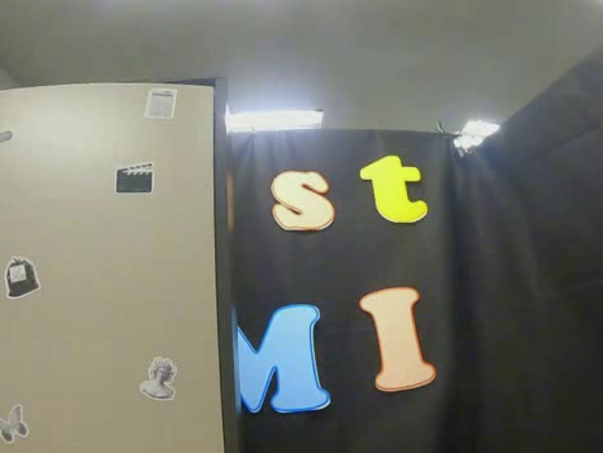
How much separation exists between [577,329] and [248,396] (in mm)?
762

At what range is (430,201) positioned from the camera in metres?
1.184

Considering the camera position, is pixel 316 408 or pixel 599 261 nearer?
pixel 599 261

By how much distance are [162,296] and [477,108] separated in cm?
292.3

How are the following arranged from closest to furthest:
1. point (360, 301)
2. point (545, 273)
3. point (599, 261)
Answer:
point (599, 261) < point (545, 273) < point (360, 301)

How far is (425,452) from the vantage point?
2.576 ft

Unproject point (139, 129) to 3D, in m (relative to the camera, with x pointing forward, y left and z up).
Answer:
(0.445, 0.185, 0.140)

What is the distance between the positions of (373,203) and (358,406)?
64.2 centimetres

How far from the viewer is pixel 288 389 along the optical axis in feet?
2.794

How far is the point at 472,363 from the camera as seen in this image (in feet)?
2.950

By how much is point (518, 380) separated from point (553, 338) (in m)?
0.146

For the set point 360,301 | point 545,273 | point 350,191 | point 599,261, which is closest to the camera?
point 599,261

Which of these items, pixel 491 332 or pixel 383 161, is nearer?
pixel 491 332

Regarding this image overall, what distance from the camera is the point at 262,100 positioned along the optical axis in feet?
8.987

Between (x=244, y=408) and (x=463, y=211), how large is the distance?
86.8cm

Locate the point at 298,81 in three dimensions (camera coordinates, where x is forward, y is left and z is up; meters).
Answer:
(2.557, -0.009, 1.112)

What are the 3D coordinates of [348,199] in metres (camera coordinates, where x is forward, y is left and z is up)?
(1.174, -0.136, 0.093)

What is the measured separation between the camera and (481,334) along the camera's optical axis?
3.052 ft

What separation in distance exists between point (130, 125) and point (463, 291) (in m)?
0.912

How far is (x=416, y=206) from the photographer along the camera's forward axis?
3.840 ft

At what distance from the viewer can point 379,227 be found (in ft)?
3.679

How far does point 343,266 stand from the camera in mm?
1045

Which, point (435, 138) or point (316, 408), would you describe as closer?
point (316, 408)
